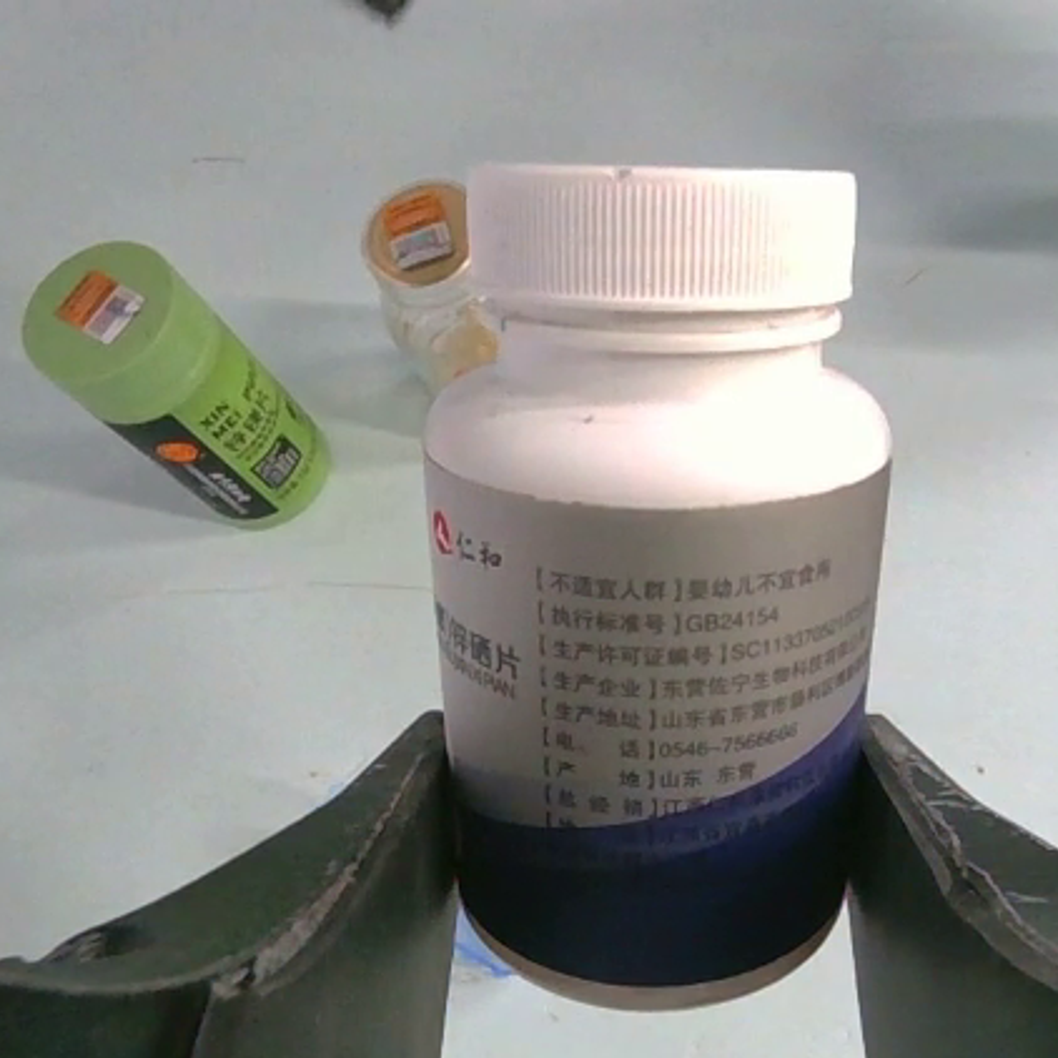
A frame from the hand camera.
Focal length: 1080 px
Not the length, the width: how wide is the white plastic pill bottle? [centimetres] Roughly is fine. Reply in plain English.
It measures about 5 cm.

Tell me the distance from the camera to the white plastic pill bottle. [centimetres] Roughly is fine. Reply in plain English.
The depth is 10 cm.

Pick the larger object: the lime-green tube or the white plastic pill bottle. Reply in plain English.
my pick is the lime-green tube

